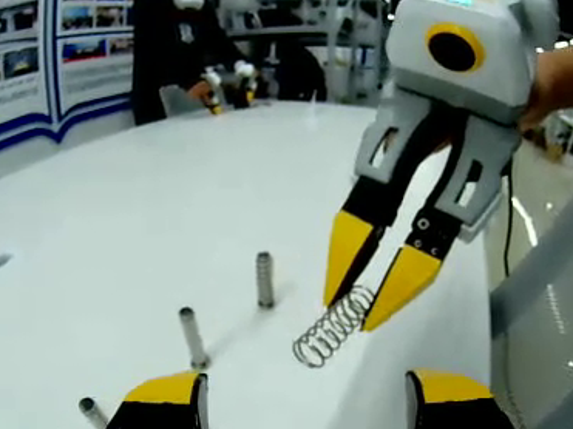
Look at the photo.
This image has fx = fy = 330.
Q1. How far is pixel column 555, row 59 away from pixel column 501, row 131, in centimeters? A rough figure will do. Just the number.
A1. 12

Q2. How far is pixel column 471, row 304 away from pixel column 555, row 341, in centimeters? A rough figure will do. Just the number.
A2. 11

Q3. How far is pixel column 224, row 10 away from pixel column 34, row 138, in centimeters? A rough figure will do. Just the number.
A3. 191

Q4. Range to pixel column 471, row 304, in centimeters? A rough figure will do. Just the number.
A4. 29

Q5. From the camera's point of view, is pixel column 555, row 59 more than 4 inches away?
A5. yep

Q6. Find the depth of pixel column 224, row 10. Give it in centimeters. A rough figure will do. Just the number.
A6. 249

